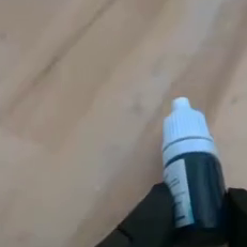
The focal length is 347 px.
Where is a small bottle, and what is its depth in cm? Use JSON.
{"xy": [189, 164], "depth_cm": 10.3}
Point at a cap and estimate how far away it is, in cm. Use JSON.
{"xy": [181, 122], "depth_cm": 11.6}
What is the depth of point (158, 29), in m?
0.162
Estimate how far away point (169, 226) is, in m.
0.078
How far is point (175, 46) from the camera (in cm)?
15.6
